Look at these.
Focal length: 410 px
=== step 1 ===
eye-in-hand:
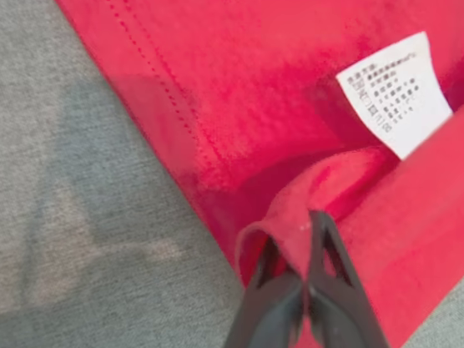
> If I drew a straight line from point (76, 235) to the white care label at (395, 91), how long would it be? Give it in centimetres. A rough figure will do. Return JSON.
{"result_cm": 11}
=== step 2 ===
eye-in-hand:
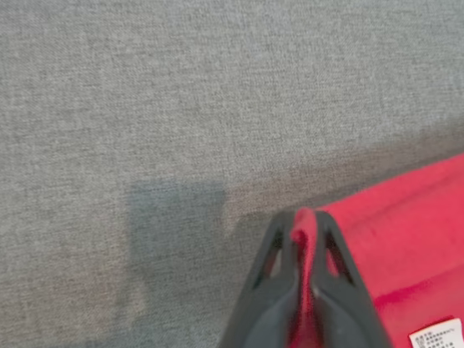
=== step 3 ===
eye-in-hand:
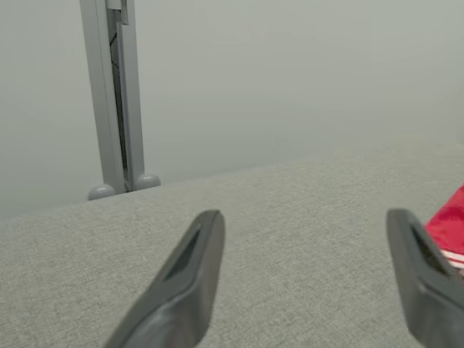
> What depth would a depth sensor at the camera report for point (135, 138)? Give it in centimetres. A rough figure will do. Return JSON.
{"result_cm": 68}
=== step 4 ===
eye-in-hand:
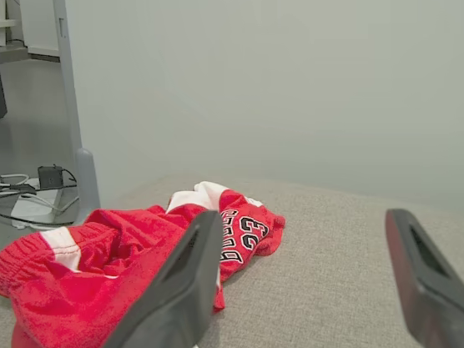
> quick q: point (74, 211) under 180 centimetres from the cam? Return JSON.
{"result": true}
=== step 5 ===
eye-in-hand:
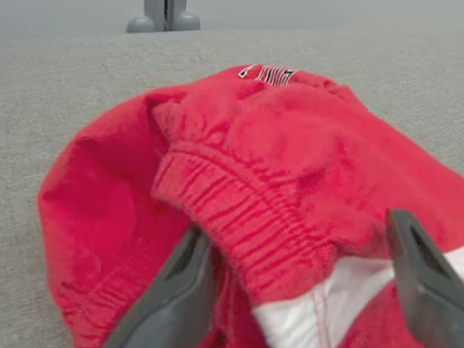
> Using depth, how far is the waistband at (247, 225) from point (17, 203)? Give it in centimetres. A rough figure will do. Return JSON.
{"result_cm": 16}
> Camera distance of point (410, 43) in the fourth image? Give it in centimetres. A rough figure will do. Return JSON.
{"result_cm": 65}
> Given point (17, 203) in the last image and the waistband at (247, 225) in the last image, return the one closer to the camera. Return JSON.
{"result": "waistband at (247, 225) in the last image"}
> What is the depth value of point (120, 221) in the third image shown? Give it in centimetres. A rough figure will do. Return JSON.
{"result_cm": 34}
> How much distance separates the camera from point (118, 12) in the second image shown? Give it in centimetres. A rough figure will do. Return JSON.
{"result_cm": 18}
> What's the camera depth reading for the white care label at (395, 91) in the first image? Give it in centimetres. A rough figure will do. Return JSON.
{"result_cm": 12}
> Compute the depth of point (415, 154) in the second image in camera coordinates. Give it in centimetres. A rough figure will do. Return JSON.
{"result_cm": 19}
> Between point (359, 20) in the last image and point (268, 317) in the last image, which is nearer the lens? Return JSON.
{"result": "point (268, 317) in the last image"}
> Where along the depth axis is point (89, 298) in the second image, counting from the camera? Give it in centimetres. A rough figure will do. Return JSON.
{"result_cm": 17}
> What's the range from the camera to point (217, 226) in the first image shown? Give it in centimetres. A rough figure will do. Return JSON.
{"result_cm": 14}
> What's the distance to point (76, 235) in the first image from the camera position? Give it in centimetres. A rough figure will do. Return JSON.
{"result_cm": 14}
